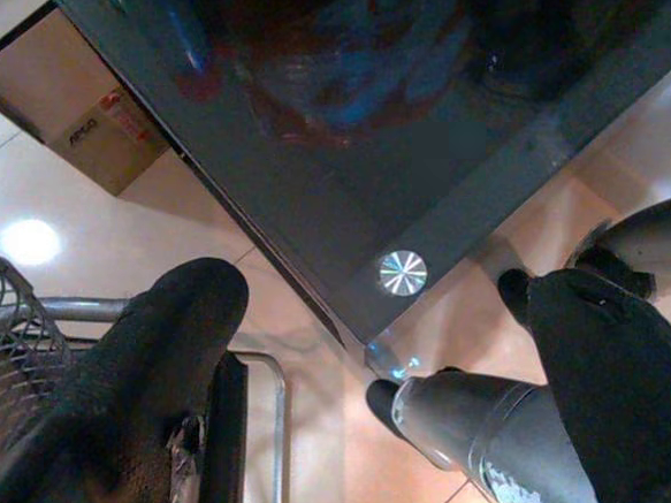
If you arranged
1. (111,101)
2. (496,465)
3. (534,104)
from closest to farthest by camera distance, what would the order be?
1. (496,465)
2. (534,104)
3. (111,101)

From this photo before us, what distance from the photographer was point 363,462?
0.749 m

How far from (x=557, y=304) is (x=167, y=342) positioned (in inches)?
2.80

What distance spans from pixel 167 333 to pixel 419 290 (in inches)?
8.65

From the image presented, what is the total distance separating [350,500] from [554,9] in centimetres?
71.1

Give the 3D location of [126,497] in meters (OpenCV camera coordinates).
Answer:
(-0.027, 0.032, 0.061)

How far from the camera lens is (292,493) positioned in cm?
74.6

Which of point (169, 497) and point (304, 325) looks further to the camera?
point (304, 325)

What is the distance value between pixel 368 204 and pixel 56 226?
0.844 meters

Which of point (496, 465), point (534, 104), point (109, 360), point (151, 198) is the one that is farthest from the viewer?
point (151, 198)

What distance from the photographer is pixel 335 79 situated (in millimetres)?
327

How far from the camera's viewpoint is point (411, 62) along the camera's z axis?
0.326 m

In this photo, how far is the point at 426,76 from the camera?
1.055 ft

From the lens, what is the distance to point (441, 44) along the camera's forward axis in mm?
328

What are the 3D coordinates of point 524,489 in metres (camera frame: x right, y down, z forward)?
(0.100, 0.126, 0.242)

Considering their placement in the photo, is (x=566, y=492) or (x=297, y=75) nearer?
(x=566, y=492)

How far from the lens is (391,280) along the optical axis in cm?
28.0

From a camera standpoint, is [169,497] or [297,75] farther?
[297,75]

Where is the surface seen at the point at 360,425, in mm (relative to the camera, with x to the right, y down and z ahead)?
(43, 289, 768)

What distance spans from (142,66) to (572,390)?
36.2 cm

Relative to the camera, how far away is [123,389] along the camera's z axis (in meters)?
0.061

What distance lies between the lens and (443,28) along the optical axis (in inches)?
13.05
